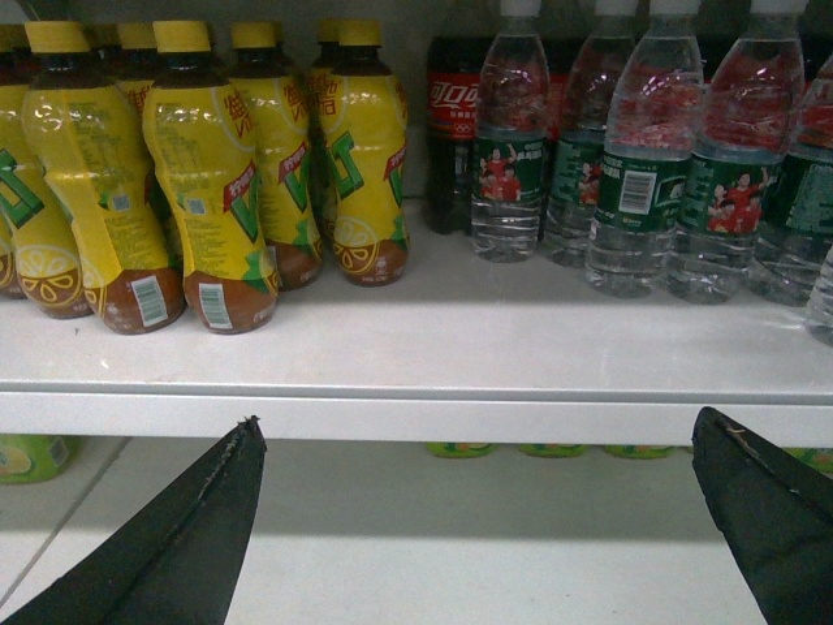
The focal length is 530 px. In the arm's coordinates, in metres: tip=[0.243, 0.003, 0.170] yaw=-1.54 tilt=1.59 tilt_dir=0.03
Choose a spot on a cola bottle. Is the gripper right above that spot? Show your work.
Cola bottle: at (453, 117)
Spot straight below the gripper: below the picture
Gap right in the picture ≈ 0.021 m
Gap up in the picture ≈ 0.448 m
Picture right, in the arm's axes = (cos(yaw), sin(yaw)) = (cos(-1.54), sin(-1.54)) = (0.031, -1.000)
Picture up, in the arm's axes = (-sin(yaw), cos(yaw)) = (1.000, 0.031)
Move = gap right * picture right + gap up * picture up = 0.021 * (0.031, -1.000) + 0.448 * (1.000, 0.031) = (0.449, -0.007) m
New position = tip + move = (0.243, 0.003) + (0.449, -0.007) = (0.692, -0.004) m
Distance to move = sqrt(0.449^2 + (-0.007)^2) = 0.449 m
Lined up (within 0.02 m)? 0.449 >= 0.02, so no
